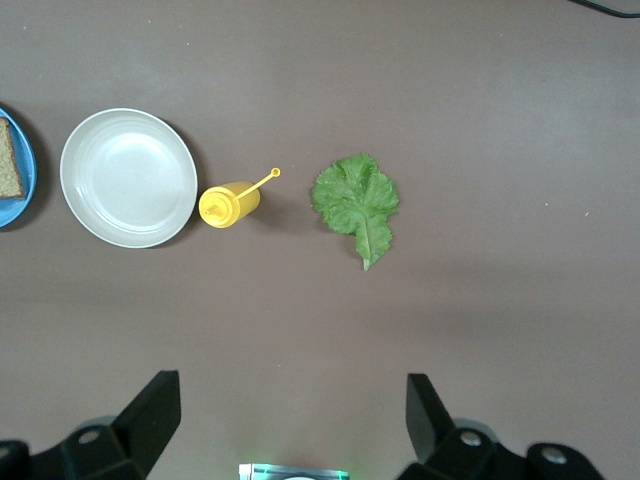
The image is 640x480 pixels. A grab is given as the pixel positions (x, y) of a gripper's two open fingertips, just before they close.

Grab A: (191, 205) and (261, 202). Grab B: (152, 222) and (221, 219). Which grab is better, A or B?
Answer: A

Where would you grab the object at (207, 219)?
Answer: [[229, 176], [235, 232]]

